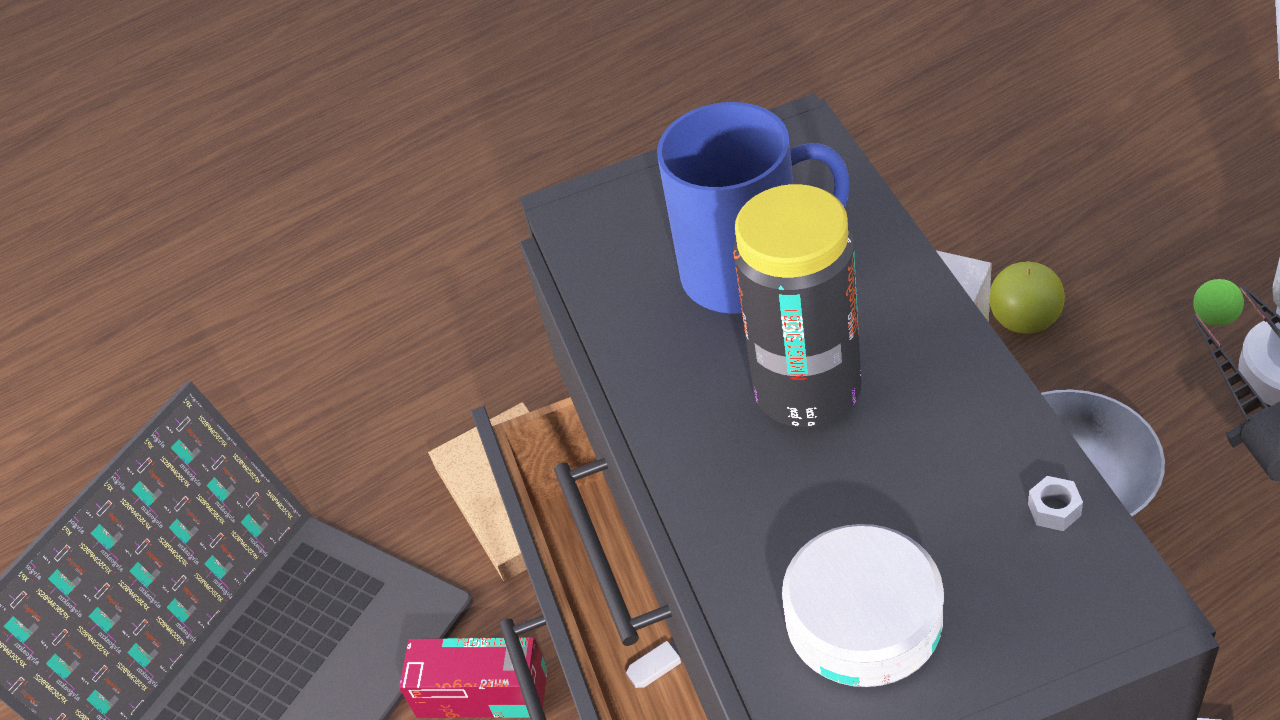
How far into the scene is the jar at (x=799, y=304), counting from the camera in m? Number only.
0.78
The ball at (x=1218, y=302) or the mug at (x=722, y=161), which one's closer?
mug
What depth would a depth sensor at the camera report for the plug at (x=653, y=664) in m? Number only.
1.12
Distance from camera: which is greater, the spot at pixel (x=13, y=550) or the spot at pixel (x=450, y=641)?
spot at pixel (x=13, y=550)
how much deeper in the frame is the spot at pixel (x=3, y=557) than the spot at pixel (x=940, y=382)
Use m. Number only.
0.65
Range to the spot at pixel (x=303, y=571) in m? Number only.
1.45
what is distance of the spot at pixel (x=546, y=664) to the camera
Use m. Number only.
1.35
